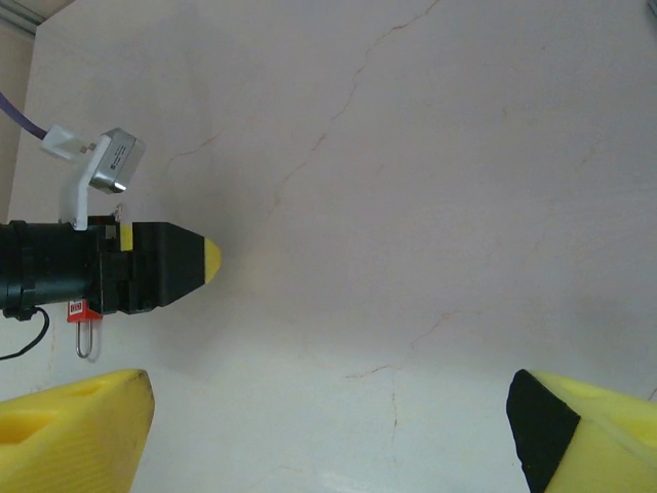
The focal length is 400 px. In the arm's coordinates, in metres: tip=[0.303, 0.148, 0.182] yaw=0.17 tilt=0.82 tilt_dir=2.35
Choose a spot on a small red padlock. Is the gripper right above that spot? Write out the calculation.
Small red padlock: pixel (80, 313)
Spot straight below the gripper: (482, 348)
Gap right in the image ≈ -0.416 m
Gap up in the image ≈ 0.021 m
Image right, in the arm's axes = (cos(yaw), sin(yaw)) = (cos(0.17), sin(0.17)) = (0.986, 0.169)
Image up, in the arm's axes = (-sin(yaw), cos(yaw)) = (-0.169, 0.986)
Move = gap right * image right + gap up * image up = -0.416 * (0.986, 0.169) + 0.021 * (-0.169, 0.986) = (-0.414, -0.050) m
New position = tip + move = (0.303, 0.148) + (-0.414, -0.050) = (-0.111, 0.098) m
Distance to move = sqrt((-0.414)^2 + (-0.050)^2) = 0.417 m
Lined up (within 0.02 m)? 0.417 >= 0.02, so no
